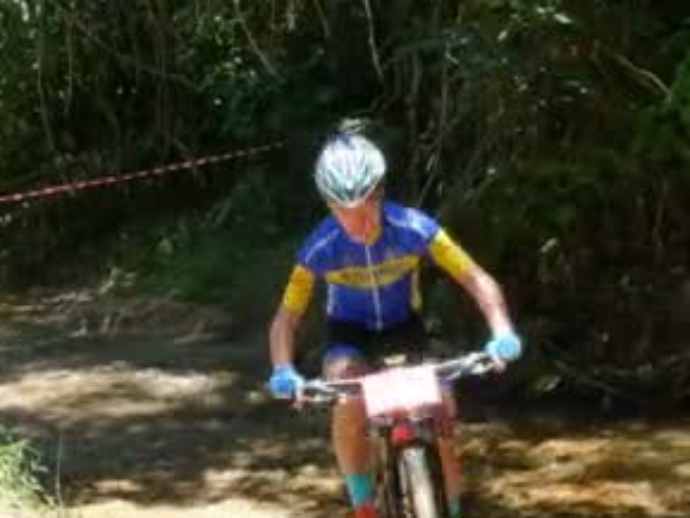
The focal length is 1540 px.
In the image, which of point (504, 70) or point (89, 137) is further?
point (89, 137)

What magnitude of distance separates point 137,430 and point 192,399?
75cm

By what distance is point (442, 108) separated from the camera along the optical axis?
9.24m

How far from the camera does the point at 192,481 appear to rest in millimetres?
7526

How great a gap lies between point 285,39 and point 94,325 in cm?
280

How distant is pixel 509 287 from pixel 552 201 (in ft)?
2.35

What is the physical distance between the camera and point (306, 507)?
6927mm

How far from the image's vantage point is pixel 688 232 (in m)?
9.32

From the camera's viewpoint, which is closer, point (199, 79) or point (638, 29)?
point (638, 29)

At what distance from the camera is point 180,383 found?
32.0 ft

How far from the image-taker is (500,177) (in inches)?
352

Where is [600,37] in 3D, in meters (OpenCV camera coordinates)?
(1.44, -1.25, 8.73)

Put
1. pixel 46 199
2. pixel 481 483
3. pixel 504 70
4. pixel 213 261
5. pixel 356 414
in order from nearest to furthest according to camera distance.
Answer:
pixel 356 414
pixel 481 483
pixel 504 70
pixel 213 261
pixel 46 199

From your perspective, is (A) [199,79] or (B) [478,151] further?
(A) [199,79]

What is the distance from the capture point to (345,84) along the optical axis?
12.8 metres

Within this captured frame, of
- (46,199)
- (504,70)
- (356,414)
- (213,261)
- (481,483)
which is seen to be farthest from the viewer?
(46,199)

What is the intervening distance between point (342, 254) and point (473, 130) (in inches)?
185

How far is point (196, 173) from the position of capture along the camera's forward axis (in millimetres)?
14188

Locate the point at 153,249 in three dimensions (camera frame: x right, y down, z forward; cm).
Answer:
(-169, -8, 1359)

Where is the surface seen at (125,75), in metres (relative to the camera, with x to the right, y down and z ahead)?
(-1.99, -1.66, 13.94)

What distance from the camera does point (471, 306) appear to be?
30.5 feet

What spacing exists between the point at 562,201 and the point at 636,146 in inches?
23.9

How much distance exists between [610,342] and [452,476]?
15.6 feet
